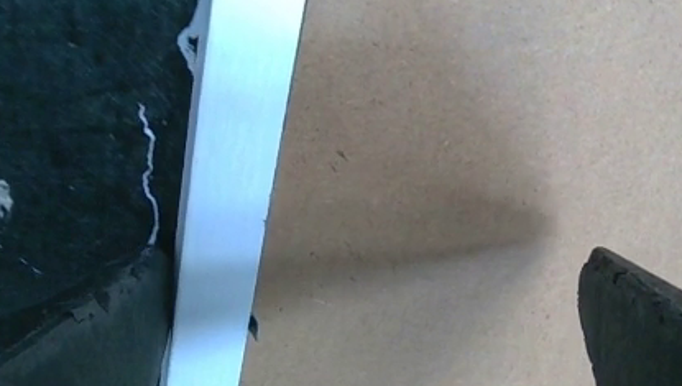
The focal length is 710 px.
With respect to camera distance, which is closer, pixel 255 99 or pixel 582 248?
pixel 255 99

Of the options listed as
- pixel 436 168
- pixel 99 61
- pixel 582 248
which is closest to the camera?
pixel 99 61

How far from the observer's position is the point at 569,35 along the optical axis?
14.1 centimetres

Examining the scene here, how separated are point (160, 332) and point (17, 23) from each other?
2.47 inches

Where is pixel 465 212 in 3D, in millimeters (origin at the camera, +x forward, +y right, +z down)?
(157, 28, 4)

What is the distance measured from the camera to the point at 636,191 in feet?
0.539

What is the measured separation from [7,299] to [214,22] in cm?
7.3

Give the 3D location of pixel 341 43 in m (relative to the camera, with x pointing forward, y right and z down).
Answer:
(0.131, 0.000, -0.028)

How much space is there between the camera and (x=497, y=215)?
0.159 m

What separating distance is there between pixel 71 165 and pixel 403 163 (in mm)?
65

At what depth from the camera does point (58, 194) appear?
14.0 cm

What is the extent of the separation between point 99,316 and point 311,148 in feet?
0.165

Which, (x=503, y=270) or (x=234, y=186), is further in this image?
(x=503, y=270)

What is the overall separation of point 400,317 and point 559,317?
0.044 m

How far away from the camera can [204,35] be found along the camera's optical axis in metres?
0.127

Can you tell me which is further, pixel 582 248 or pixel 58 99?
pixel 582 248

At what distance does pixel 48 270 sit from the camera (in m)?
0.148

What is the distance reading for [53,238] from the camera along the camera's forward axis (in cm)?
14.5

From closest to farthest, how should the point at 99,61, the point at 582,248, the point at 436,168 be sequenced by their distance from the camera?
1. the point at 99,61
2. the point at 436,168
3. the point at 582,248

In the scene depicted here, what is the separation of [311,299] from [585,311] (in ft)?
0.194

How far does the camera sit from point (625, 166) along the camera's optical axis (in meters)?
0.160

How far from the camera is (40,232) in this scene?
0.143 meters

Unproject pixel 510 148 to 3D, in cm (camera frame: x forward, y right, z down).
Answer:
(15.1, 3.7, -1.0)
